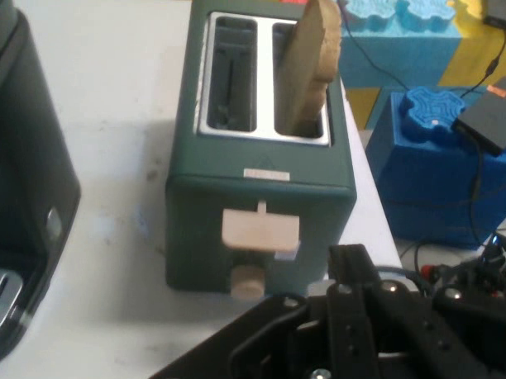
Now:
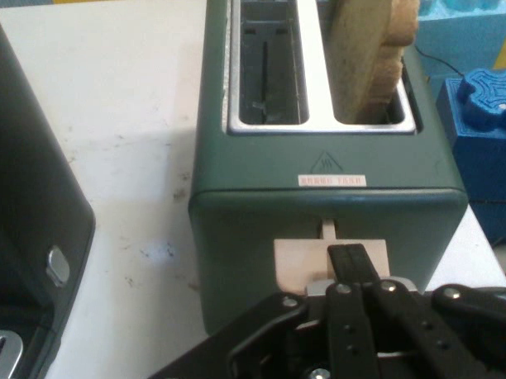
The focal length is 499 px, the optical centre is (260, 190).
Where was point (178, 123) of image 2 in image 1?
[154, 115]
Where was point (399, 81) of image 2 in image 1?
[323, 106]
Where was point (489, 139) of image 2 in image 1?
[421, 149]
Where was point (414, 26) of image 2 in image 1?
[334, 70]
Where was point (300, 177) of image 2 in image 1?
[245, 170]
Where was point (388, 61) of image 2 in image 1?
[316, 92]
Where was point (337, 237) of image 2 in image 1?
[267, 212]
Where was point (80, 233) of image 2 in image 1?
[70, 199]
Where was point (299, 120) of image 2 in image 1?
[250, 128]
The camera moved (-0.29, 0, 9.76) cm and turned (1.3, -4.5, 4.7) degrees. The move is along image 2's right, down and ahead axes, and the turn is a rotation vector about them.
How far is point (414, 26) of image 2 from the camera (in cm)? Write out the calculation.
Match in image 1: (334, 70)
Lens distortion: small
Corrected for the turn = (334, 70) rotated by (-1.3, 4.5, -4.7) degrees = (364, 73)
Disparity in x = 364 − 414 = -50 px
Pixels from centre = 364 − 260 = 104 px
Depth = (focal length × move right − pixels from centre × move ahead) / disparity = (499 × (-0.29) − 104 × 9.76) / (-50) = (-144.71 − 1015.04) / (-50) = -1159.75 / (-50) = 23.2 cm
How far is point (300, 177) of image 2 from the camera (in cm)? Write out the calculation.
Match in image 1: (245, 170)
Lens distortion: small
Corrected for the turn = (245, 170) rotated by (-1.3, 4.5, -4.7) degrees = (283, 181)
Disparity in x = 283 − 300 = -17 px
Pixels from centre = 283 − 260 = 23 px
Depth = (focal length × move right − pixels from centre × move ahead) / disparity = (499 × (-0.29) − 23 × 9.76) / (-17) = (-144.71 − 224.48) / (-17) = -369.19 / (-17) = 21.7 cm
